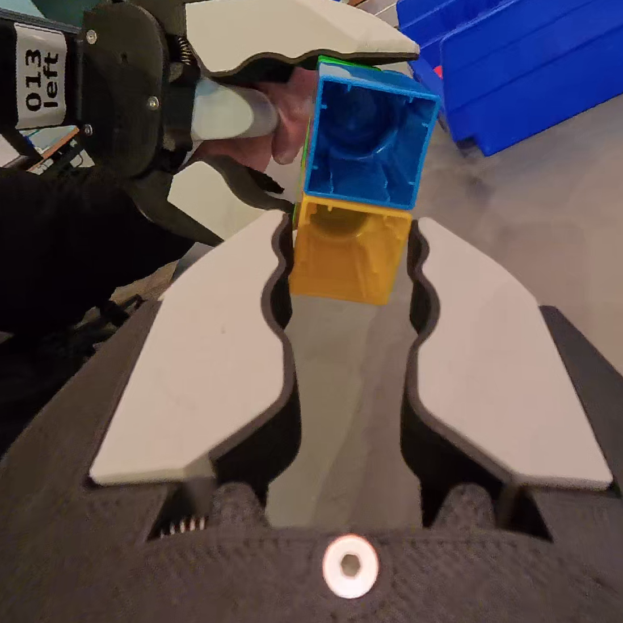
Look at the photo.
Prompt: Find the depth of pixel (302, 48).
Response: approximately 0.151 m

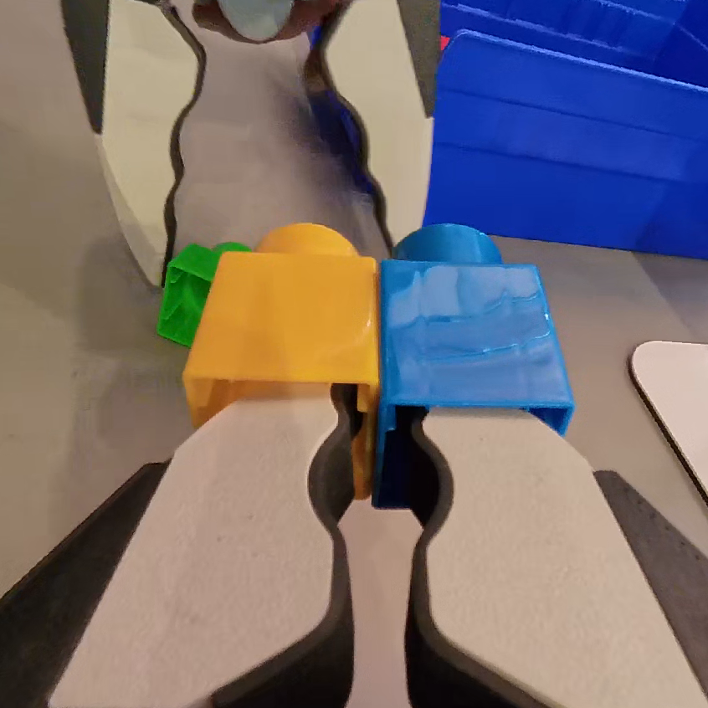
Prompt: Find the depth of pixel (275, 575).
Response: approximately 0.078 m

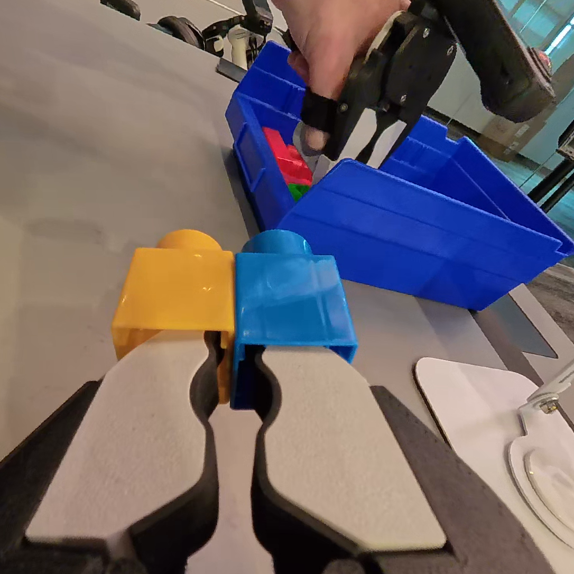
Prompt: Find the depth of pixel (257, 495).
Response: approximately 0.071 m

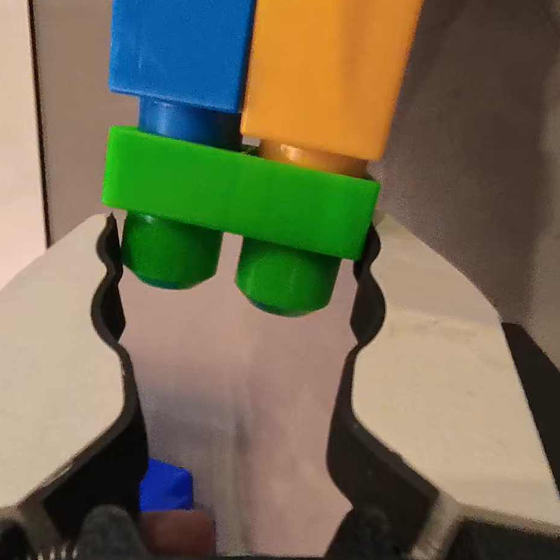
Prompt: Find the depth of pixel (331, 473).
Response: approximately 0.080 m

